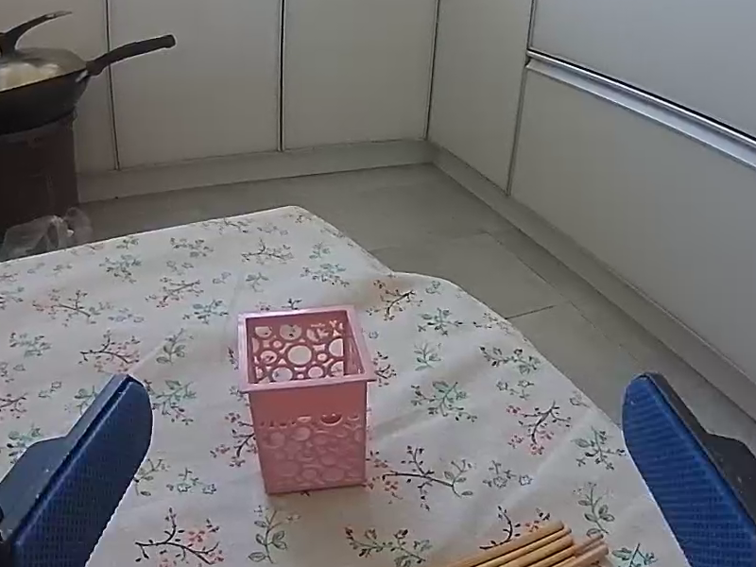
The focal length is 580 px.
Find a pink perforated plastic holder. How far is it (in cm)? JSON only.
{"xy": [303, 363], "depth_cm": 38.7}
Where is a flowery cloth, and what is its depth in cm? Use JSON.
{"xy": [487, 444], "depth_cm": 40.6}
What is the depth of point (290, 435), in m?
0.332
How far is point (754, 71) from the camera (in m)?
0.666
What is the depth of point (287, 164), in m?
1.466
